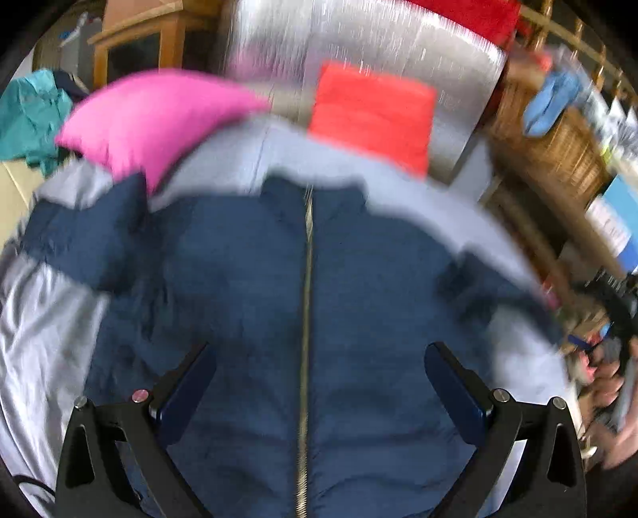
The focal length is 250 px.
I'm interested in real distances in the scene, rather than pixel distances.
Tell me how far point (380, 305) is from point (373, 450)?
6.56 inches

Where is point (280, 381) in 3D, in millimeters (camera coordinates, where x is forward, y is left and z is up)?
(213, 35, -102)

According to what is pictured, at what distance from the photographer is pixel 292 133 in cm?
51.6

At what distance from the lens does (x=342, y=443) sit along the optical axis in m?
0.181

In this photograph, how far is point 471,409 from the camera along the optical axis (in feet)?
0.202

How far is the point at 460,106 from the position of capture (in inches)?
24.68

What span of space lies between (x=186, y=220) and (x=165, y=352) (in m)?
0.195

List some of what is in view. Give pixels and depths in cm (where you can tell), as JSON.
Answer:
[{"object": "pink pillow", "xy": [152, 120], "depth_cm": 27.5}, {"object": "bed", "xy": [36, 319]}, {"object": "silvery headboard", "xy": [359, 40]}, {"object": "navy zip jacket", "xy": [239, 279], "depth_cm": 27.4}, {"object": "orange-red pillow", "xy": [371, 116], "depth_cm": 62.5}]

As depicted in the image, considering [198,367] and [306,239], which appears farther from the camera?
[306,239]

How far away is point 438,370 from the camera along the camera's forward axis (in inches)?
3.58

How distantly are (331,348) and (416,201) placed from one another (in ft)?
1.362

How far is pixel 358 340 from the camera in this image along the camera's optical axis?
0.254 metres

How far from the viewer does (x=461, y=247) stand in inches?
17.35

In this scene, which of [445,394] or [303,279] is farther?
[303,279]

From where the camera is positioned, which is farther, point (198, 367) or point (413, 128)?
point (413, 128)

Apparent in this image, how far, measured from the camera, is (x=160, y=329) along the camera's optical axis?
20.7 cm

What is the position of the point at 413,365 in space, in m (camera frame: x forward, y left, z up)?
(0.242, -0.104, -0.102)

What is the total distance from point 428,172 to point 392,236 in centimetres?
69.5
